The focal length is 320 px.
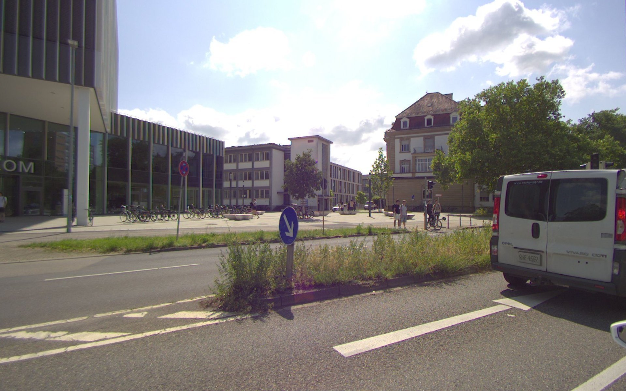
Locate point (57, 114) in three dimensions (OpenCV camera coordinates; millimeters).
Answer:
(-21163, -6563, 26359)

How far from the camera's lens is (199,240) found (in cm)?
1183

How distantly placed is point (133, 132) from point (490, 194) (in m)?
37.6

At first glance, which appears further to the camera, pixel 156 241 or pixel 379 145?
pixel 379 145

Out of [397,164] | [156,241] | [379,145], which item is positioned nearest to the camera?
[156,241]

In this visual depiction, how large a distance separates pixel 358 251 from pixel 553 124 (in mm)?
42417

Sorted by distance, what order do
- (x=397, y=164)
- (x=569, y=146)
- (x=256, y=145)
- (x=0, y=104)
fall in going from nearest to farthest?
(x=0, y=104) < (x=569, y=146) < (x=256, y=145) < (x=397, y=164)

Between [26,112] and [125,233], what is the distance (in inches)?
867

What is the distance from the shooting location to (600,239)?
4.07 metres

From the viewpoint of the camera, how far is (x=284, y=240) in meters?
5.33

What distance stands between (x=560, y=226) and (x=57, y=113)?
33136 mm

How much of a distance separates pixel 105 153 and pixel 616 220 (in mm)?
37295

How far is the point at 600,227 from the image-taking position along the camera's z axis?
4.10 metres

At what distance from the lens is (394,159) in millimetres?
62459

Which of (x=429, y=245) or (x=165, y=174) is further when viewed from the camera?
(x=165, y=174)

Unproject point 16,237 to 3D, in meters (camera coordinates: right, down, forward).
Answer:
(-11.68, 1.47, 12.54)

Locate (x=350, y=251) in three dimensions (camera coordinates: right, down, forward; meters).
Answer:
(0.67, 0.99, 6.20)

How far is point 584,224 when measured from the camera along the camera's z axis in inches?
165

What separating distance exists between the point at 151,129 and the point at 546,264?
131 ft

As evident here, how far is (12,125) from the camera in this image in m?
30.2

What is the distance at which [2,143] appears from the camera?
2490cm

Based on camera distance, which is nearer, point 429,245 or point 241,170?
point 429,245

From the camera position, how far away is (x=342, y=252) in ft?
20.4
